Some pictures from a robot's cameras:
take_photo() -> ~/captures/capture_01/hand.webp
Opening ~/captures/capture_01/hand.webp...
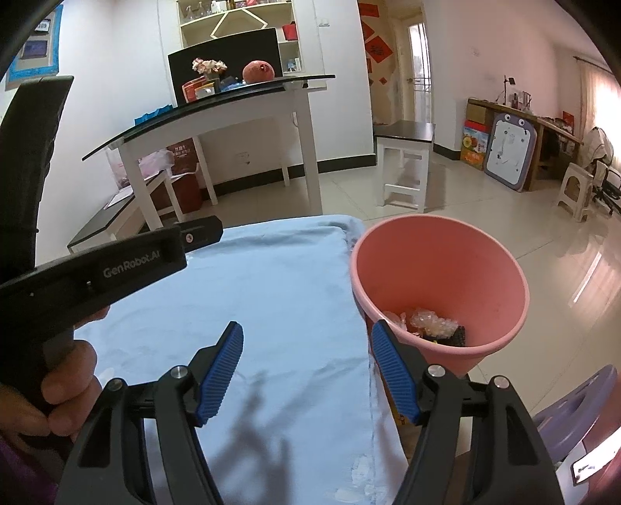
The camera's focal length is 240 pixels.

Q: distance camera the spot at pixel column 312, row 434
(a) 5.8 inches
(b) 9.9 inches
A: a
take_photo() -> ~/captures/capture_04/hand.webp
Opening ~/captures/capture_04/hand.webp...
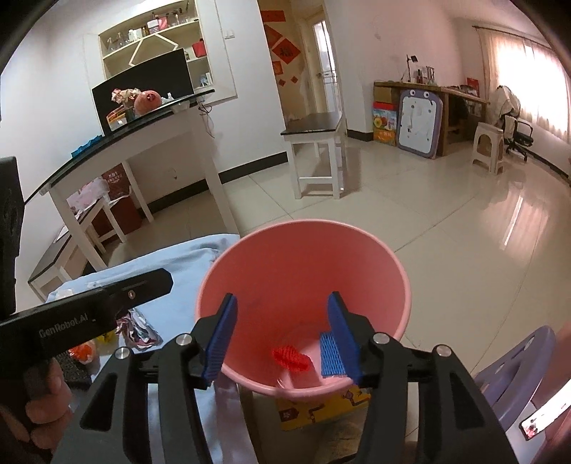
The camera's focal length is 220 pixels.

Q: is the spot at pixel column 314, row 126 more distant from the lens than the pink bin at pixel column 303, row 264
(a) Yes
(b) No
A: a
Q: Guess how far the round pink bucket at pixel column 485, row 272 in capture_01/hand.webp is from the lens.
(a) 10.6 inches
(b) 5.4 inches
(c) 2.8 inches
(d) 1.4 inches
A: a
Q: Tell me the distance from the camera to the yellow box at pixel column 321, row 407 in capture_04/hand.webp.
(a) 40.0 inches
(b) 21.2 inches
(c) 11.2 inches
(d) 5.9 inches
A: c
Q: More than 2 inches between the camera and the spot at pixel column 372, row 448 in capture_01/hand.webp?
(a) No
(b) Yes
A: b
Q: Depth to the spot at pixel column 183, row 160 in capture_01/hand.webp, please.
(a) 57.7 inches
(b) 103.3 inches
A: a
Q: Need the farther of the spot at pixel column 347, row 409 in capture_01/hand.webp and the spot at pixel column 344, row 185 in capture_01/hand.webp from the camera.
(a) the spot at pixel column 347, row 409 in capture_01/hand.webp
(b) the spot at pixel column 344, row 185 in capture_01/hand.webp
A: b
